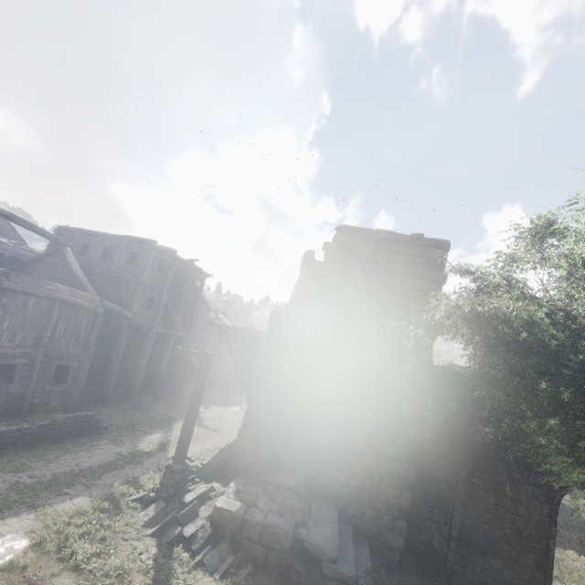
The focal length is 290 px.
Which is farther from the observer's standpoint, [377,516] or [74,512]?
[377,516]

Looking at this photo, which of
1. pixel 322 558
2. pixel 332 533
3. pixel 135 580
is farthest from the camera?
pixel 332 533

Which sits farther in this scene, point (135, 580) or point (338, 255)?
point (338, 255)

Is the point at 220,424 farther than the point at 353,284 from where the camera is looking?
Yes

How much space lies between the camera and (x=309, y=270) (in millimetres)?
15773

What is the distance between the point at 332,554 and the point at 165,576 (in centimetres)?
392

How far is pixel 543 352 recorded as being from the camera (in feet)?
16.3

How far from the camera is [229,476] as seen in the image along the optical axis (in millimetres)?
10312

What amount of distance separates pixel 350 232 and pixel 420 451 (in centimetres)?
847

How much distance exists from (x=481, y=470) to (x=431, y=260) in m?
9.76

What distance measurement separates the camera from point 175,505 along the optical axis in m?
8.72

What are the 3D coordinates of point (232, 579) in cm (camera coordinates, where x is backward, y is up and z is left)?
(-686, -674, 140)

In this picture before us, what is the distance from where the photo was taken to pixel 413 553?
32.8 feet

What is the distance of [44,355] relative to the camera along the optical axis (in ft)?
45.3

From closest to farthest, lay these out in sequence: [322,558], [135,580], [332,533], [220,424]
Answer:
[135,580], [322,558], [332,533], [220,424]

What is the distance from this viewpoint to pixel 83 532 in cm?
709

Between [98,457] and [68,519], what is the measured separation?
388cm

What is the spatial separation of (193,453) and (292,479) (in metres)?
5.36

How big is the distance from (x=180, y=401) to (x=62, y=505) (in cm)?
1628

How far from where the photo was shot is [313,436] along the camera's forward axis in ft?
50.4

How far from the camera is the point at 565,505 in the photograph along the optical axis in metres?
22.2

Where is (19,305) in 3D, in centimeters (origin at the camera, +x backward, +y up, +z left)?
(-1260, -57, 1175)

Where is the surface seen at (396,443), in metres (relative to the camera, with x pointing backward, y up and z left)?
(-9.76, -5.05, -3.46)
